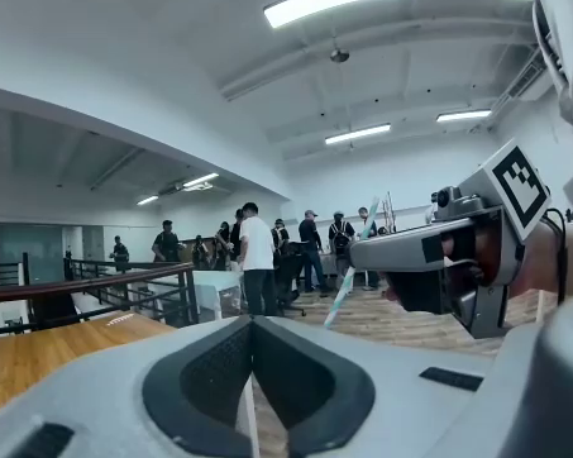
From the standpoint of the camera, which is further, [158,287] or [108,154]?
[108,154]

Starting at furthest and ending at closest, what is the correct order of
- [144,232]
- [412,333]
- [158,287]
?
[144,232], [158,287], [412,333]

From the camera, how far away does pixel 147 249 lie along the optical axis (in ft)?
18.832

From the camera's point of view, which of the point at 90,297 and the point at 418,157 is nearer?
the point at 90,297

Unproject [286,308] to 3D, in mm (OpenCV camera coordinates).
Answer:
(25, 1271, 2976)

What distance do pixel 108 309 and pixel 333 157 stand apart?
17.525 ft

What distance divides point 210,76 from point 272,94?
1106mm

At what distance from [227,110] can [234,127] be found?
29.6 centimetres

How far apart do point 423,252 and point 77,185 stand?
24.824 ft

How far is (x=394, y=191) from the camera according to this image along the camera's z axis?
4541mm

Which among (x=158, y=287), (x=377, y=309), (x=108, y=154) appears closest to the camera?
(x=158, y=287)

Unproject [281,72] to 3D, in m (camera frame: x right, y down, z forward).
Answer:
(0.013, -2.272, 2.323)

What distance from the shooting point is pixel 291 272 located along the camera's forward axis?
2596 millimetres

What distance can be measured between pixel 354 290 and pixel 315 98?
12.392 ft

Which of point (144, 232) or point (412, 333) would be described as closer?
point (412, 333)

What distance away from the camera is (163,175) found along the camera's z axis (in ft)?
16.220

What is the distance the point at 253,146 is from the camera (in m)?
3.390

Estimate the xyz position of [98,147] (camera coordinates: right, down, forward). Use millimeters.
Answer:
(-4193, -1883, 2827)

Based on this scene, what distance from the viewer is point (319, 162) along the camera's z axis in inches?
198.84

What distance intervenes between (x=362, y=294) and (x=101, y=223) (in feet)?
24.814

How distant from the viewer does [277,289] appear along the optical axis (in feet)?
8.709

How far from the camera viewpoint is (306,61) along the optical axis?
221.0 centimetres

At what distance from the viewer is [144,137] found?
130.7 centimetres
